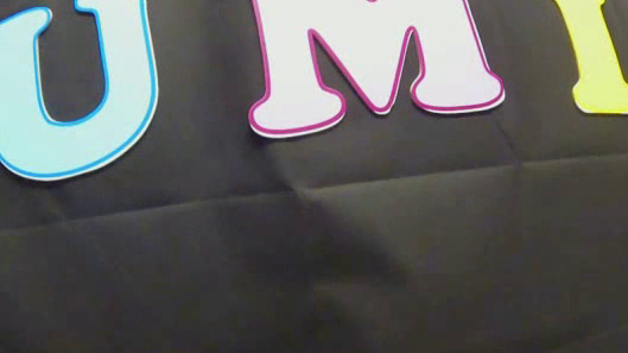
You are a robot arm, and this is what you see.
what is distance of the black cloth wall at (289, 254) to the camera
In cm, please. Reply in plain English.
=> The distance from the camera to the black cloth wall at (289, 254) is 45.6 centimeters.
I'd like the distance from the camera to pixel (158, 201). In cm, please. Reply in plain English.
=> The camera is separated from pixel (158, 201) by 44.1 centimeters.
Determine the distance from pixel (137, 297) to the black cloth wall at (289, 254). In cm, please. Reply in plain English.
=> Straight-line distance, pixel (137, 297) to the black cloth wall at (289, 254): 21.0 centimeters.
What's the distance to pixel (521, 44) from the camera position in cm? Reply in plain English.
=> The image puts pixel (521, 44) at a depth of 48.2 centimeters.
